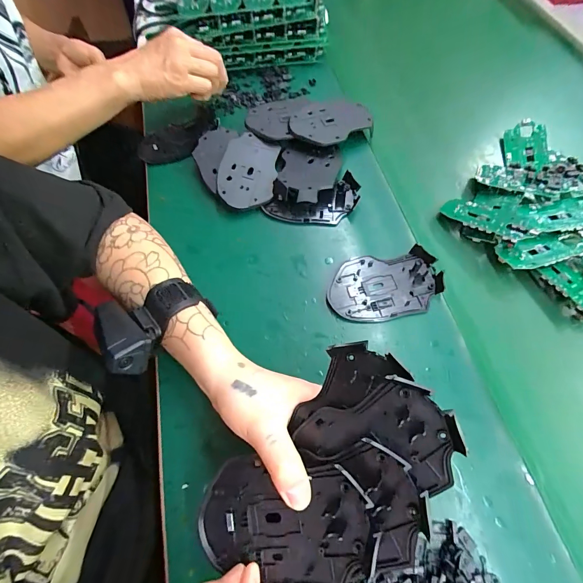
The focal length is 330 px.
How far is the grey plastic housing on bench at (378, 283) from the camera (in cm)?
34.1
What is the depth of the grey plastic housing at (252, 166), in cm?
40.9
